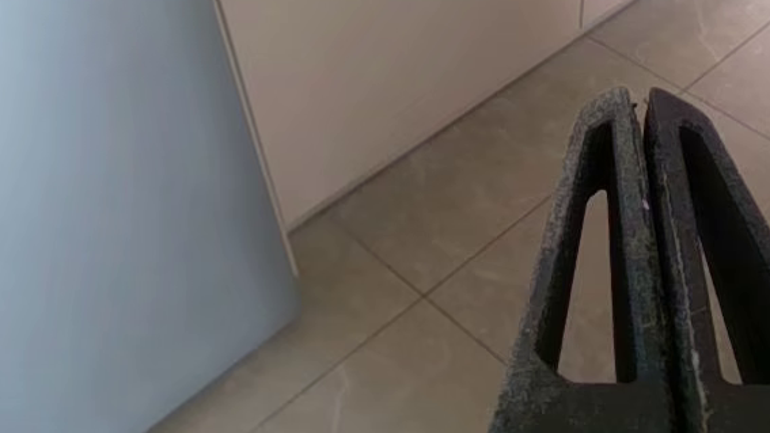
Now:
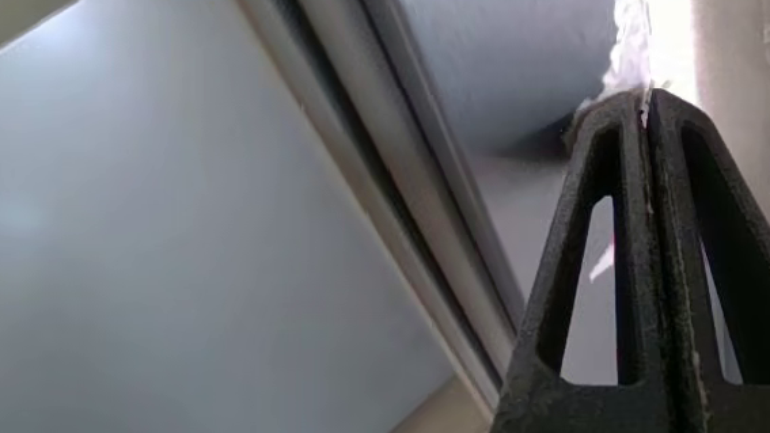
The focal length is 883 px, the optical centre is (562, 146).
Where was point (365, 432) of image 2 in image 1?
[131, 417]
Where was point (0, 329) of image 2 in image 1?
out of view
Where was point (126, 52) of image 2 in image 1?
out of view
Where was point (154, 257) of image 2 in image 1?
out of view
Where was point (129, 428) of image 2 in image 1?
out of view
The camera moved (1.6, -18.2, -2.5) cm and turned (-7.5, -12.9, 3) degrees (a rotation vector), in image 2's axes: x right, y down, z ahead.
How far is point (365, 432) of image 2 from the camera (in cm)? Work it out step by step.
Match in image 1: (131, 417)
Lens distortion: small
With the camera's turn undone = (131, 417) rotated by (7.5, 12.9, -3) degrees = (375, 294)
Shift in y = 294 - 432 = -138 px
Pixels from centre = 294 - 146 = 148 px
Depth = (focal length * move down - pixels from centre * move ahead) / shift = (883 * (-18.2) - 148 * (-2.5)) / (-138) = (-16070.6 - (-370)) / (-138) = -15700.6 / (-138) = 113.8 cm
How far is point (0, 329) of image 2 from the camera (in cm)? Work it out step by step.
Match in image 1: out of view, so can't triangulate
Depth by eye ~ 71.3 cm
